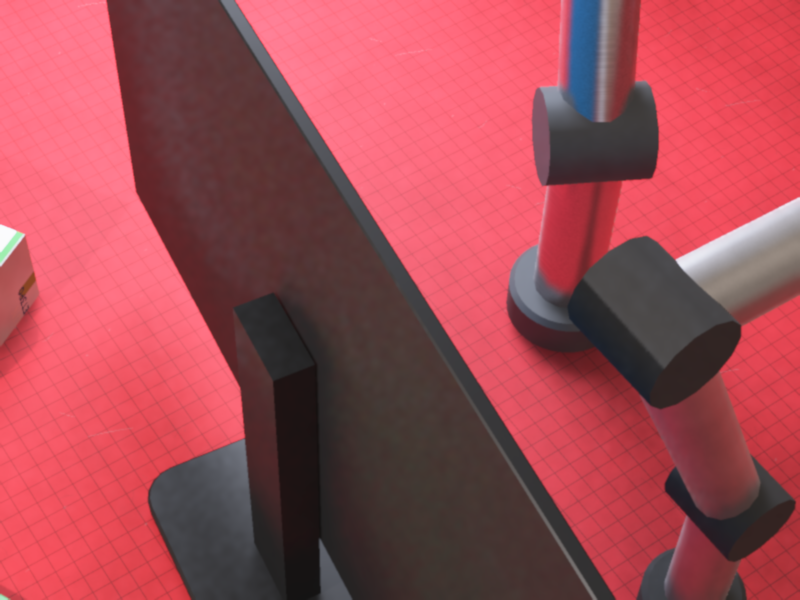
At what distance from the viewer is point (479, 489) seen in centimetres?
70.5

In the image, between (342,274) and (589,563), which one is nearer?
(589,563)

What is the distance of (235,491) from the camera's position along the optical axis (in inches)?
45.43

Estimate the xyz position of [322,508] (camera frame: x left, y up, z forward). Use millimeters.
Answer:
(48, -129, 1014)

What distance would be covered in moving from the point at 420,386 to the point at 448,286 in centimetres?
55.3

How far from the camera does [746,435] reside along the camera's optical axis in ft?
3.955

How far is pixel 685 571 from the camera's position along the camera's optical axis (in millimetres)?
1041

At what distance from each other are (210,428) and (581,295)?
520mm

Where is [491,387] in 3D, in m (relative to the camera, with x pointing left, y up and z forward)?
(-0.068, -0.065, 1.225)

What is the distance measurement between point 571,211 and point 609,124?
8.4cm

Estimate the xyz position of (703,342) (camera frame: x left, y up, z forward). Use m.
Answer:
(-0.132, -0.019, 0.714)

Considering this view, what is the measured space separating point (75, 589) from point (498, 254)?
0.422 metres

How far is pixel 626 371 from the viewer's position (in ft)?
2.388

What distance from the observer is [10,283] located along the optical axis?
1214 millimetres

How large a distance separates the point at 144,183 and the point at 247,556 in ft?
0.910

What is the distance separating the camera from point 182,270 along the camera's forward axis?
1164 millimetres

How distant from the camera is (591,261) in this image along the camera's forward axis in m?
1.187

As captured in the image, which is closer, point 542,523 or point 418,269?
point 542,523

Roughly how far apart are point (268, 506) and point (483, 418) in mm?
388

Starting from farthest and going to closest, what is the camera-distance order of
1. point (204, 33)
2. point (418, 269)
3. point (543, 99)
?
point (418, 269)
point (543, 99)
point (204, 33)

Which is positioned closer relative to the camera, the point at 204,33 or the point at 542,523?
the point at 542,523

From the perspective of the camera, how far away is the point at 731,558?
0.978m

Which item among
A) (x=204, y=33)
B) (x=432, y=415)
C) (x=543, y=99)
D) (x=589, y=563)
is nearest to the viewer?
(x=589, y=563)
